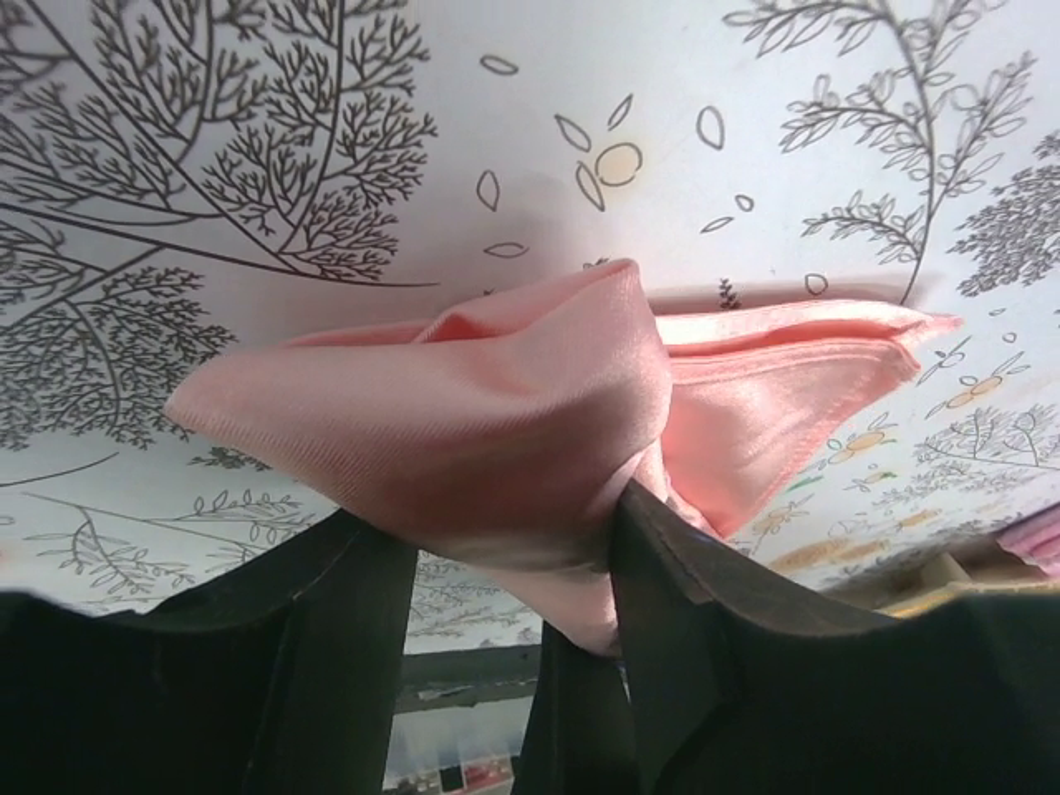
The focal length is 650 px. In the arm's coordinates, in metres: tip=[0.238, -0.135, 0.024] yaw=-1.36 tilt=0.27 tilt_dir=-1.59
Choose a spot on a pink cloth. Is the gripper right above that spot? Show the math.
Pink cloth: at (515, 547)
Where the gripper would land: (511, 482)
Error right in the picture ≈ -0.004 m
Error up in the picture ≈ 0.012 m, ignoring height (the point only appears below the landing spot because of the viewpoint)
Picture right, in the arm's axes = (cos(yaw), sin(yaw)) = (cos(-1.36), sin(-1.36)) = (0.209, -0.978)
Picture up, in the arm's axes = (-sin(yaw), cos(yaw)) = (0.978, 0.209)
Move = error right × picture right + error up × picture up = -0.004 × (0.209, -0.978) + 0.012 × (0.978, 0.209) = (0.011, 0.006) m
New position = tip + move = (0.238, -0.135) + (0.011, 0.006) = (0.249, -0.129) m
Length of the move = √(0.011² + 0.006²) = 0.013 m
Lined up (within 0.02 m)? 0.013 < 0.02, so yes
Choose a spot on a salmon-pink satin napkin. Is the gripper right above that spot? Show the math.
Salmon-pink satin napkin: at (499, 398)
Where the gripper would land: (511, 482)
Error right in the picture ≈ -0.004 m
Error up in the picture ≈ 0.049 m
Picture right, in the arm's axes = (cos(yaw), sin(yaw)) = (cos(-1.36), sin(-1.36)) = (0.209, -0.978)
Picture up, in the arm's axes = (-sin(yaw), cos(yaw)) = (0.978, 0.209)
Move = error right × picture right + error up × picture up = -0.004 × (0.209, -0.978) + 0.049 × (0.978, 0.209) = (0.047, 0.014) m
New position = tip + move = (0.238, -0.135) + (0.047, 0.014) = (0.285, -0.121) m
Length of the move = √(0.047² + 0.014²) = 0.049 m
Lined up (within 0.02 m)? 0.049 ≥ 0.02, so no
